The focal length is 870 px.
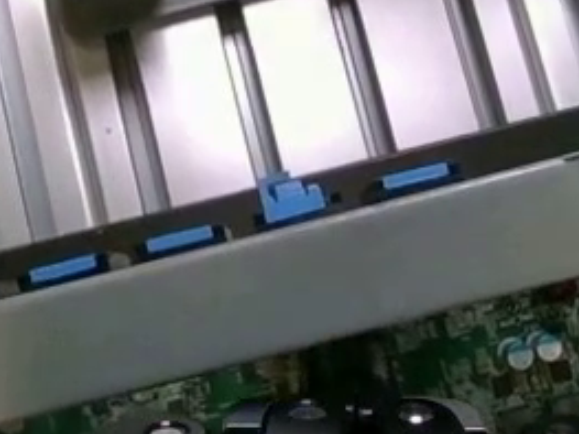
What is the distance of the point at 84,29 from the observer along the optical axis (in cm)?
29.4

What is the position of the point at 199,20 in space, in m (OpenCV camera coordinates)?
(-0.031, -0.068, 0.296)

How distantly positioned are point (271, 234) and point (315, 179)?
16.4 cm

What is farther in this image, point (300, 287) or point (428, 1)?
point (428, 1)

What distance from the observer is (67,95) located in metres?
0.29

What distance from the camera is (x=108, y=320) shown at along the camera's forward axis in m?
0.12

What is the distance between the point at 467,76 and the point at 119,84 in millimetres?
120

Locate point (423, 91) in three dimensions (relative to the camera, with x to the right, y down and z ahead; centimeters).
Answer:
(4.6, -4.3, 29.7)

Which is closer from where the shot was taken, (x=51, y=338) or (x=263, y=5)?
(x=51, y=338)

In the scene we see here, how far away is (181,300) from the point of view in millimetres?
122

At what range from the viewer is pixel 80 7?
28.2 centimetres

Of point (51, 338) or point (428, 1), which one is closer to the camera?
point (51, 338)

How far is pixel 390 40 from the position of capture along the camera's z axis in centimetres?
29.7

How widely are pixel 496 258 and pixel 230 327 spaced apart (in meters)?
0.04

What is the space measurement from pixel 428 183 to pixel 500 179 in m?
0.02

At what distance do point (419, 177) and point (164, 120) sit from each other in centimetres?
16.4

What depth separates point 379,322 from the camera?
0.12 meters

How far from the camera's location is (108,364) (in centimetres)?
12.2

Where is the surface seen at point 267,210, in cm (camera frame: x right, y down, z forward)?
(-0.4, -0.1, 15.3)

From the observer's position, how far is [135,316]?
12.2 cm

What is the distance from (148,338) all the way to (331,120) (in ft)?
0.60
